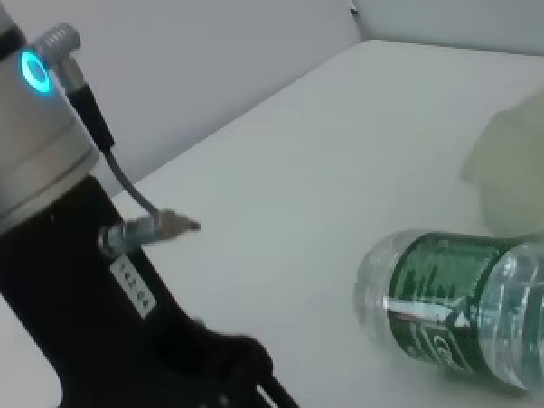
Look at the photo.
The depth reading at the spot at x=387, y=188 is 27 inches.
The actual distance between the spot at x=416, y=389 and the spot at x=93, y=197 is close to 8 inches.
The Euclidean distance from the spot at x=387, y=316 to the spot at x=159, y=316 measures 6 inches.
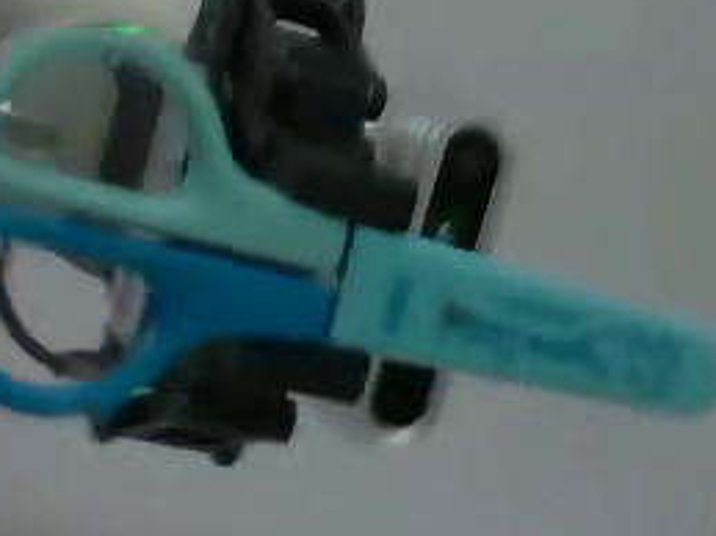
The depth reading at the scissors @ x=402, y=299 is 12 inches.
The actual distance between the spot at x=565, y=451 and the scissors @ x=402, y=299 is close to 23 inches.
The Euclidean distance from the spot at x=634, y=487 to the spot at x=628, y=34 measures 9 inches.
